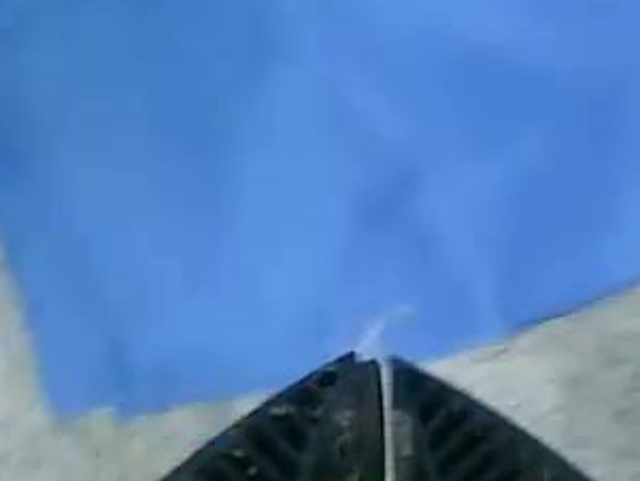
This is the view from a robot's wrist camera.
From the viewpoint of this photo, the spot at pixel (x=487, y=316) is 8.9 inches away.
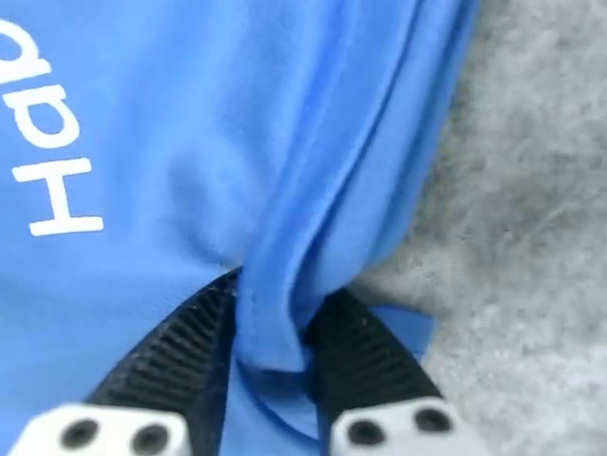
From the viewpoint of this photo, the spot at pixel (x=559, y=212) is 4.5 inches away.
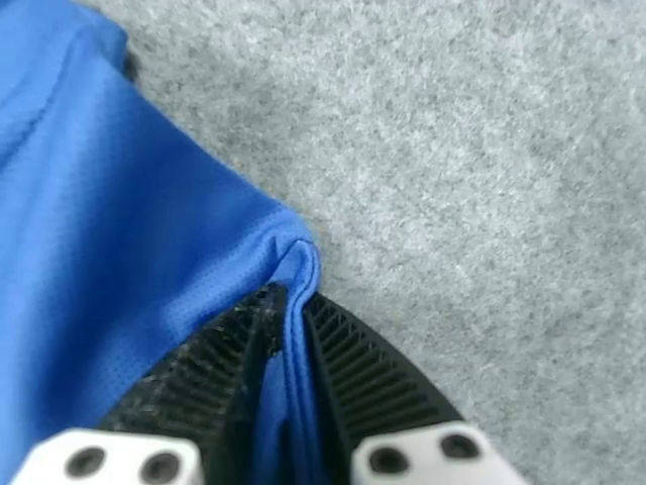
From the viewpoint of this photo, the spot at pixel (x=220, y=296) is 5.2 inches away.
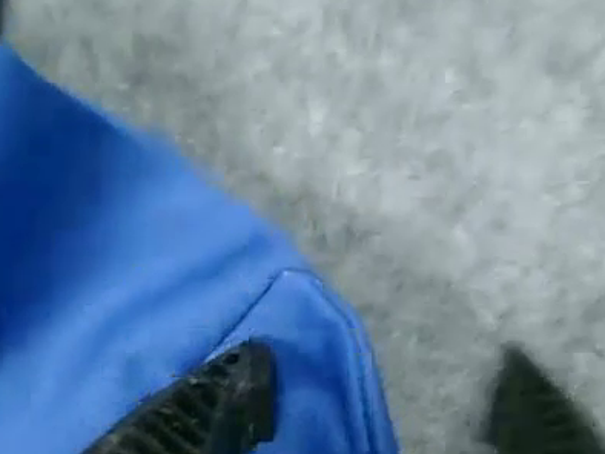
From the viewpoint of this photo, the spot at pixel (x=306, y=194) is 5.5 inches away.
